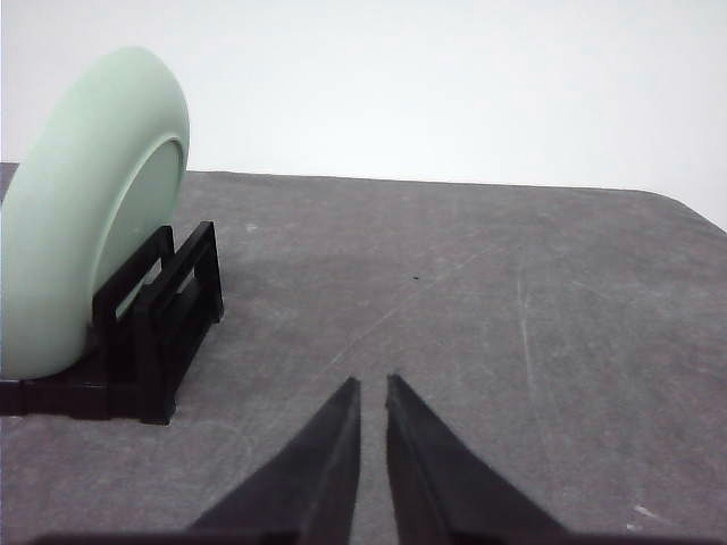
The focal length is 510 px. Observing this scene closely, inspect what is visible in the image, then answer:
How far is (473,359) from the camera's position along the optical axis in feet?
1.175

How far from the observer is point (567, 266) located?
0.494 metres

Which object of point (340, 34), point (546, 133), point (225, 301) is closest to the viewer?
point (225, 301)

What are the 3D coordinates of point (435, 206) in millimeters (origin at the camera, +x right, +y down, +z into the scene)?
(76, -79, 625)

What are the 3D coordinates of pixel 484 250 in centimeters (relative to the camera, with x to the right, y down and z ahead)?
(11.2, -2.1, 51.8)

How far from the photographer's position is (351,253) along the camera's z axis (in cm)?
49.8

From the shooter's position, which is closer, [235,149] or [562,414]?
[562,414]

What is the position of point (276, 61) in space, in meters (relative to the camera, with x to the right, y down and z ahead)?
(-0.123, -0.265, 0.652)

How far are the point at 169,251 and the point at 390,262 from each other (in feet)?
0.669

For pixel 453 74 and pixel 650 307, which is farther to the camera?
pixel 453 74

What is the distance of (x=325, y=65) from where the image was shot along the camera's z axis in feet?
2.144

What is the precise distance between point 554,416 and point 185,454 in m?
0.214

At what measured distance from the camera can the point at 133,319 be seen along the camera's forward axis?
262mm

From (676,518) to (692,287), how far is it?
0.278m

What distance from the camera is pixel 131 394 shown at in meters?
0.290

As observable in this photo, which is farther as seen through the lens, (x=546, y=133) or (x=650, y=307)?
(x=546, y=133)

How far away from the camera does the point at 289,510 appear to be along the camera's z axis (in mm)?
71

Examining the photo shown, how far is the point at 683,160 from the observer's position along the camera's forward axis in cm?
69.9

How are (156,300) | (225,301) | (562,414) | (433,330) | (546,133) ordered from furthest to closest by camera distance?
(546,133)
(225,301)
(433,330)
(562,414)
(156,300)

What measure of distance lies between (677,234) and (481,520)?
611mm

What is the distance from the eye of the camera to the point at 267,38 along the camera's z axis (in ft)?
2.101

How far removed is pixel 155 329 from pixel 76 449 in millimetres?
77

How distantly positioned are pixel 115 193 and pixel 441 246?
338mm
